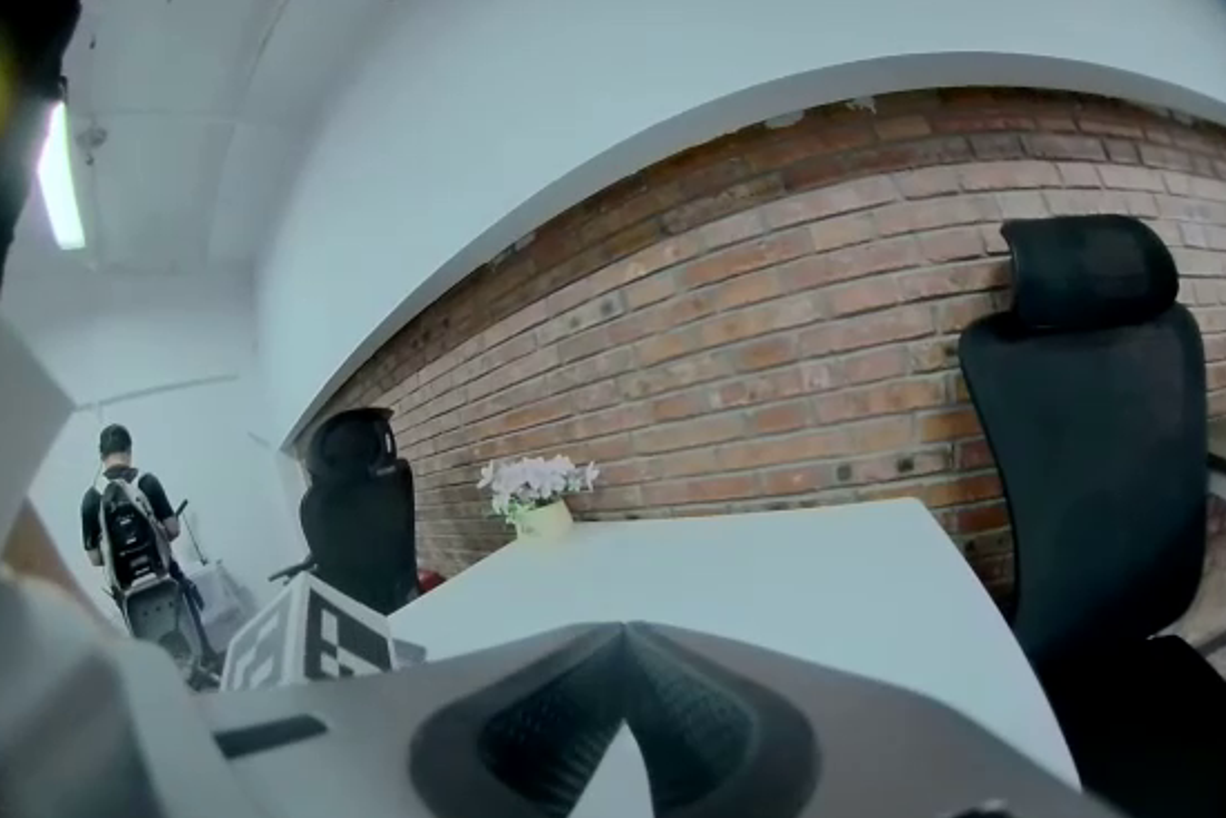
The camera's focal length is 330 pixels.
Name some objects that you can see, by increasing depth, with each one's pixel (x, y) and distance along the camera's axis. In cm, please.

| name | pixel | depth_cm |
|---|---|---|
| potted pink flower | [529, 493] | 66.6 |
| black office chair | [357, 511] | 68.3 |

